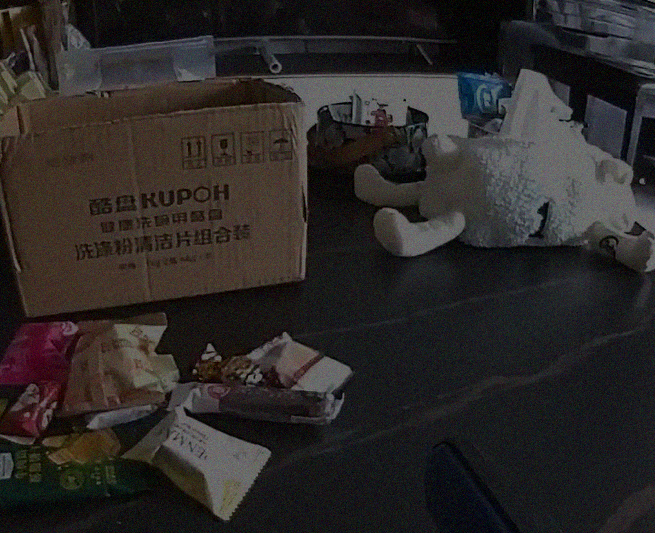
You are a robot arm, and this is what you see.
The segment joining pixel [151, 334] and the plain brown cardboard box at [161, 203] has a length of 10.0 cm.
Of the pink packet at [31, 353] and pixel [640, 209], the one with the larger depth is pixel [640, 209].
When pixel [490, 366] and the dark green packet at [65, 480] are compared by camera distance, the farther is pixel [490, 366].
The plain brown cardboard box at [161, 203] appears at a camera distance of 39.3 cm.
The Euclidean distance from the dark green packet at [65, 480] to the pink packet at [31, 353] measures 10.6 cm.
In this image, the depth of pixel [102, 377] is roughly 31.5 cm.
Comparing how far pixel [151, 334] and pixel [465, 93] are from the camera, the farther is pixel [465, 93].
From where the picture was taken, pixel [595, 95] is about 176.3 cm away.
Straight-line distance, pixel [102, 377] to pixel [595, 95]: 194.0 cm.
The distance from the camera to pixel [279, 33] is 176.0 cm.
